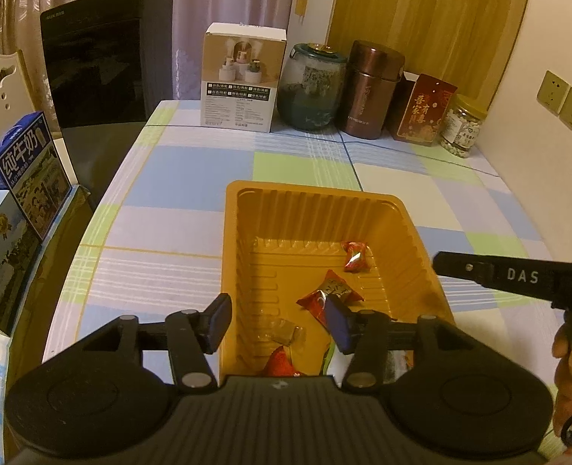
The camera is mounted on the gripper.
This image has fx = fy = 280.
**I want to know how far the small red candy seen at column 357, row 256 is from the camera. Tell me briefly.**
Estimated at 32.4 cm.

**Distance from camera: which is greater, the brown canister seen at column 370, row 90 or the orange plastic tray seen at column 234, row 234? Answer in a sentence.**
The brown canister is farther.

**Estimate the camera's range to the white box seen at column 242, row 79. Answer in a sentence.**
Its depth is about 41.8 cm.

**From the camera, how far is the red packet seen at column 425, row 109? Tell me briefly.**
About 51.3 cm from the camera.

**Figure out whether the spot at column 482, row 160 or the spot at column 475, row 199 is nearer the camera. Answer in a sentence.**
That's the spot at column 475, row 199.

